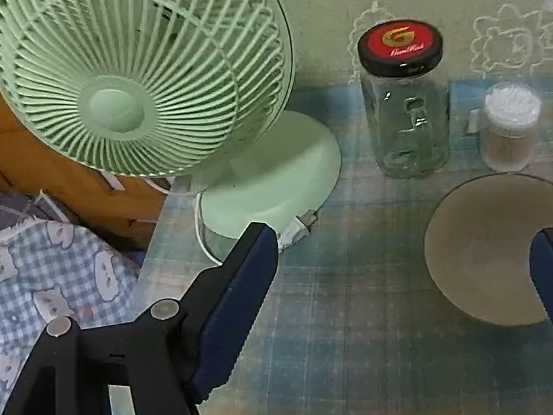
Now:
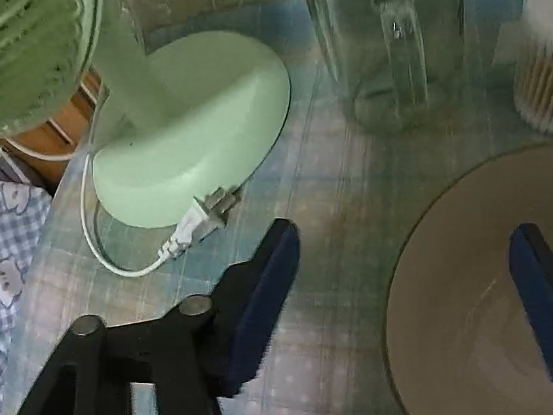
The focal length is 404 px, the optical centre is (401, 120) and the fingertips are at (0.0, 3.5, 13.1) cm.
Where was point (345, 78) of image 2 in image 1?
[385, 145]
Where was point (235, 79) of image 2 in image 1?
[308, 144]
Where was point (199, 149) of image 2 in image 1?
[290, 188]
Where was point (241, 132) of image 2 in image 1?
[315, 177]
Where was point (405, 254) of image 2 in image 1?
[425, 238]
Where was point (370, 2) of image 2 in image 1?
[404, 108]
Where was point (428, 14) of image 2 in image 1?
[434, 113]
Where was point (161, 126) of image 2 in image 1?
[257, 175]
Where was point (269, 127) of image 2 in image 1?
[331, 174]
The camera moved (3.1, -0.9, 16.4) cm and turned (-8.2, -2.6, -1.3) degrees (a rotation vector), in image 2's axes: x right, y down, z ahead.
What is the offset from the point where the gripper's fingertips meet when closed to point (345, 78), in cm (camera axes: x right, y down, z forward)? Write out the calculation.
Same point in image 1: (385, 145)
Lens distortion: small
With the camera's turn undone = (385, 145) rotated by (8.2, 2.6, 1.3) degrees = (403, 87)
Parallax in x = 403 - 345 = 58 px
Pixels from centre = 403 - 401 = 2 px
Depth = (focal length · move right - pixels from centre · move ahead) / parallax = (404 · 3.1 - 2 · 16.4) / 58 = (1252.4 - 32.8) / 58 = 1219.6 / 58 = 21.0 cm
Right of the camera = (x - centre x) · depth / focal length = (345 - 401) · 21.0 / 404 = -2.9 cm
Down from the camera = (y - centre y) · depth / focal length = (78 - 120) · 21.0 / 404 = -2.2 cm
Offset = (right, down, depth) - fingertips = (-2.9, -2.2, 21.0) - (0.0, 3.5, 13.1) = (-2.9, -5.7, 7.9) cm
Would the fingertips close on that exact spot? no
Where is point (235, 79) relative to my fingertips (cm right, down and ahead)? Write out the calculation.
Same point in image 1: (308, 144)
Lens distortion: too large to triangulate
Depth ≈ 25.8 cm
Right of the camera ≈ -11.3 cm
Down from the camera ≈ -2.9 cm
Offset = (right, down, depth) - fingertips = (-11.3, -2.9, 25.8) - (0.0, 3.5, 13.1) = (-11.3, -6.4, 12.7) cm
Would the fingertips close on that exact spot? no
